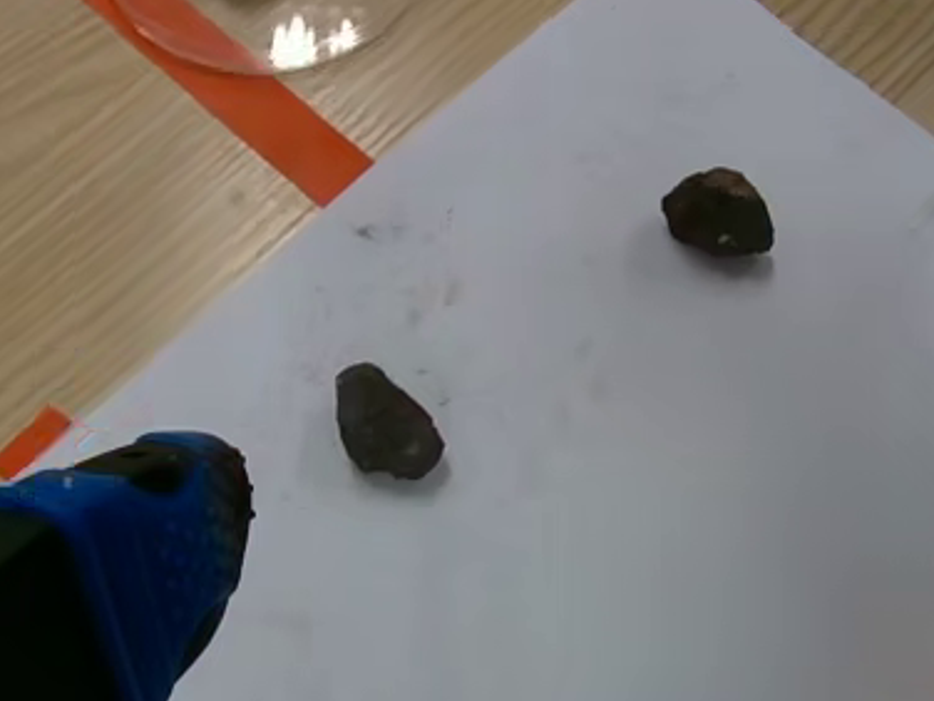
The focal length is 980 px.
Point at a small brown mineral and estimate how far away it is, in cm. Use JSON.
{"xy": [714, 207], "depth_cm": 24.2}
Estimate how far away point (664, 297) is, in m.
0.252
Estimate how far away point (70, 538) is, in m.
0.084
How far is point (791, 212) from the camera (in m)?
0.264
